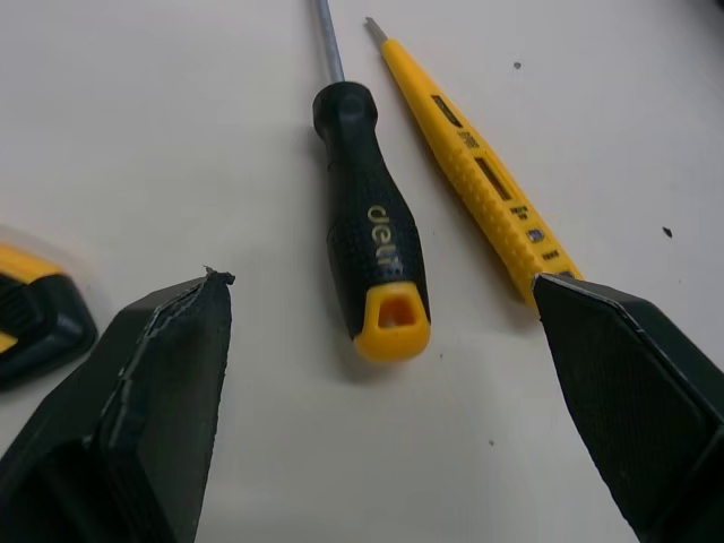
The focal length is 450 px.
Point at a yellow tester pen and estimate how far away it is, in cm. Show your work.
Location: (481, 181)
Edges: (442, 171), (485, 140)
Size in pixels = √((485 − 442)² + (171 − 140)²) = 53 px
True size ≈ 1.7 cm
Distance = focal length × true size ÷ size in pixels = 450 × 1.7 ÷ 53 = 14.4 cm
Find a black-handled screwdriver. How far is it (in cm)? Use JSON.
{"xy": [369, 244], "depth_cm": 12.3}
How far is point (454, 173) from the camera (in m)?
0.15
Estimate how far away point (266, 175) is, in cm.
14.2
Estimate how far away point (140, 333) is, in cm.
6.4
